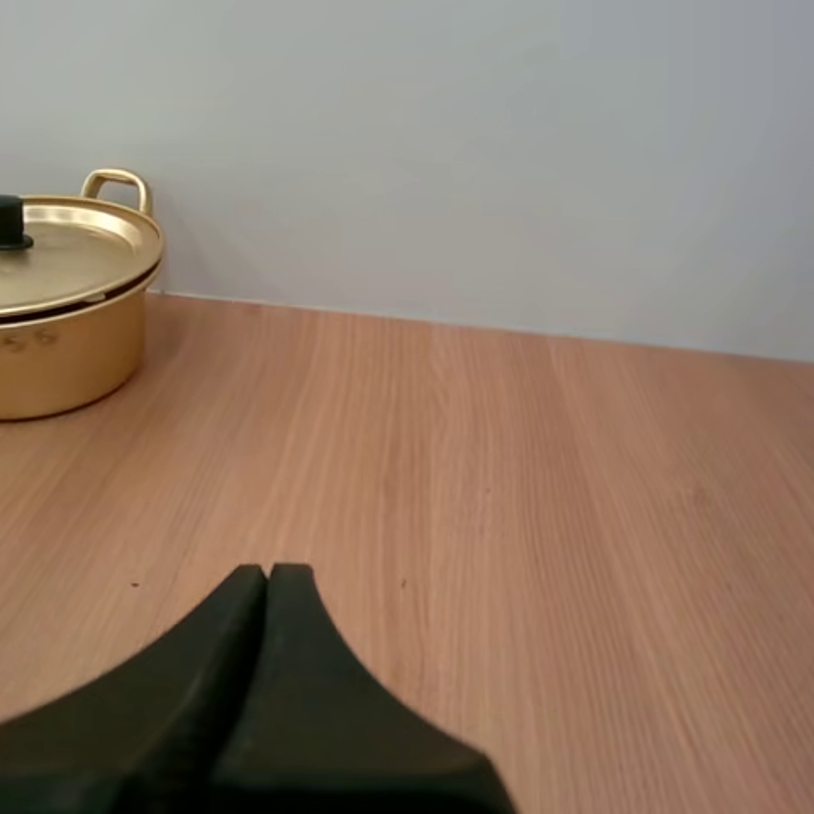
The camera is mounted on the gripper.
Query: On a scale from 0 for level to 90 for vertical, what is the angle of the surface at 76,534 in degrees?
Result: 0
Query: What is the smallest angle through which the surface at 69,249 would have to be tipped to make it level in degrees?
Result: 6
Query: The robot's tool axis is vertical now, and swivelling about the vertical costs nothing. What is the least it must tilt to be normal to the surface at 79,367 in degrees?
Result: 77
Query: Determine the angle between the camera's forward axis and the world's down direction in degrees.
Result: 56
